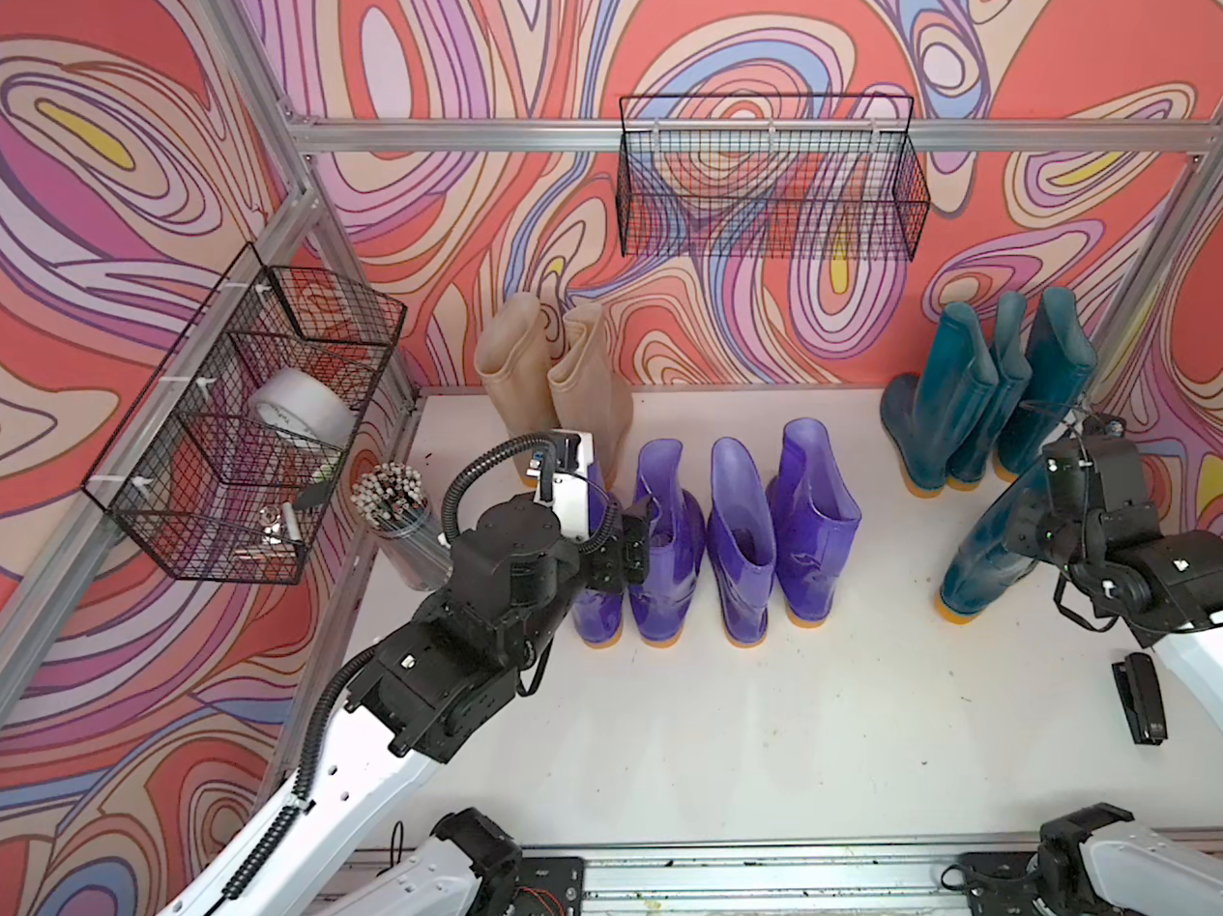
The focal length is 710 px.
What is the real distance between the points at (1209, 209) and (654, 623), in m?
0.932
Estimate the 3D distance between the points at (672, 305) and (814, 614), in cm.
54.1
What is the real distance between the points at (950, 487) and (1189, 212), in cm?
49.6
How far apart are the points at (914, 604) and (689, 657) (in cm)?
31.5
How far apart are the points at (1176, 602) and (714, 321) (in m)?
0.828
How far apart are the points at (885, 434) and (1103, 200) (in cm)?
45.2
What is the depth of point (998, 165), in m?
0.977
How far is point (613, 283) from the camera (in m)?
1.111
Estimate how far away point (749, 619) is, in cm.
86.1
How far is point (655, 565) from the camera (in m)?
0.777
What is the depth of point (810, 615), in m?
0.918
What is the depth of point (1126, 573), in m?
0.501
